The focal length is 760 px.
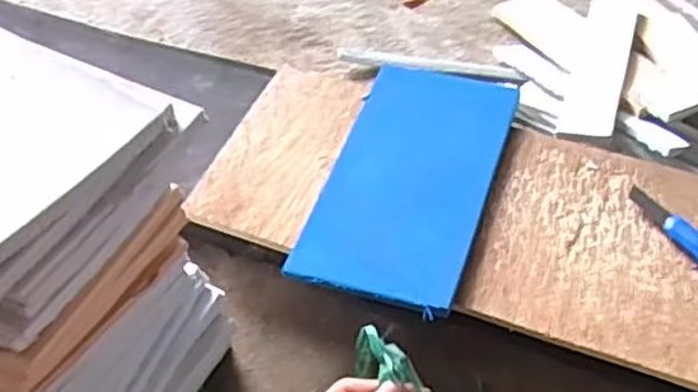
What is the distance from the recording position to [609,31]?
0.91 m

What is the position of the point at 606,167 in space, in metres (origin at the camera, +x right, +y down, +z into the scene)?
(0.251, -0.028, 0.728)

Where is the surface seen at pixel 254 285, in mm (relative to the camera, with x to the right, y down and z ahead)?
(-92, 89, 743)

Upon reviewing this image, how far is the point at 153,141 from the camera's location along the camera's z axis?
436mm

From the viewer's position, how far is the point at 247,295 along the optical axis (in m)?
0.74

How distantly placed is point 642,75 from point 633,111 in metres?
0.07

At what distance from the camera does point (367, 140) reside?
75.5cm

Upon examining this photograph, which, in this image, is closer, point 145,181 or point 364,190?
point 145,181

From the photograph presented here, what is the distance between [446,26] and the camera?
100.1 centimetres

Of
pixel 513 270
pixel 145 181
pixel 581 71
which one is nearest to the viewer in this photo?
pixel 145 181

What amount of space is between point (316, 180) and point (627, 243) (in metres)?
0.30

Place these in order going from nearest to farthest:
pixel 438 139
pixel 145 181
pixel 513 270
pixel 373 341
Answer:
pixel 373 341, pixel 145 181, pixel 513 270, pixel 438 139

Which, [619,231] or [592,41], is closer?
[619,231]

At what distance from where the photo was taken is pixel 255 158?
0.77 metres

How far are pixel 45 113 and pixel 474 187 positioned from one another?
39.4 cm

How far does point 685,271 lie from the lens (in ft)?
2.09

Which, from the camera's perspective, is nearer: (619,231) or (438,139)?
(619,231)

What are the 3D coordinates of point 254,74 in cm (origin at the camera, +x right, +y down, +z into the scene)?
(-10.5, -13.4, 87.0)

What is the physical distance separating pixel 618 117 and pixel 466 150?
0.618 ft

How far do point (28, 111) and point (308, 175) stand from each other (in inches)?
13.64

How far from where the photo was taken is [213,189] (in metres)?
0.74

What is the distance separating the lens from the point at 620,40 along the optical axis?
2.894 feet

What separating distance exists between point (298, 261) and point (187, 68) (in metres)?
0.32
